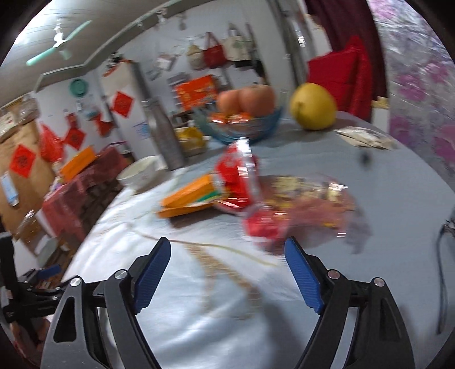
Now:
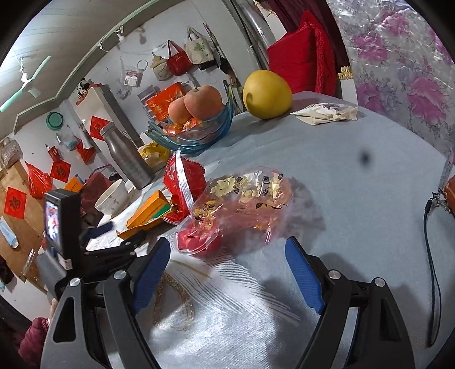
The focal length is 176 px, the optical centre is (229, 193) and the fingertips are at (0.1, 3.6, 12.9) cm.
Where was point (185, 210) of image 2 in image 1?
[250, 198]
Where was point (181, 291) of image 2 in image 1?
[240, 278]
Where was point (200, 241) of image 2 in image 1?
[272, 230]
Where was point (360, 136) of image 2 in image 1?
[396, 164]
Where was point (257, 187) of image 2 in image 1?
[316, 190]
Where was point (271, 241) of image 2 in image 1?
[332, 239]
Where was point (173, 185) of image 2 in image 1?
[229, 172]
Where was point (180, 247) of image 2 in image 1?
[252, 233]
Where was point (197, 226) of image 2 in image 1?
[268, 216]
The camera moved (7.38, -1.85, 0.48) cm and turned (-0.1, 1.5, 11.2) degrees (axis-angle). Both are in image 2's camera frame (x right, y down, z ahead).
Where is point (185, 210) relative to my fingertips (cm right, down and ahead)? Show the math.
Same point in image 1: (250, 198)
Lens distortion: small
Corrected for the turn = (250, 198) rotated by (0.1, -1.5, -11.2) degrees = (246, 194)
Disparity in x = 246 - 185 = 61 px
Pixels from centre = 246 - 229 = 17 px
Depth = (focal length * move right - pixels from centre * move ahead) / disparity = (176 * 7.38 - 17 * 0.48) / 61 = (1298.88 - 8.16) / 61 = 1290.72 / 61 = 21.2 cm
Right of the camera = (x - centre x) * depth / focal length = (185 - 229) * 21.2 / 176 = -5.3 cm
Down from the camera = (y - centre y) * depth / focal length = (210 - 193) * 21.2 / 176 = 2.0 cm
From the fingertips = (right, down, depth) - fingertips = (-5.3, 2.0, 21.2) - (0.1, 3.6, 12.9) = (-5.4, -1.6, 8.3) cm
Would closing now pinch that exact spot? no
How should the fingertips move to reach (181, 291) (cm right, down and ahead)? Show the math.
Same point in image 1: (240, 278)
Lens distortion: too large to triangulate
Depth by eye: about 15.9 cm
Right of the camera: about -5.0 cm
Down from the camera: about 10.3 cm
From the fingertips = (right, down, depth) - fingertips = (-5.0, 10.3, 15.9) - (0.1, 3.6, 12.9) = (-5.1, 6.7, 3.0) cm
Would closing now pinch that exact spot? no
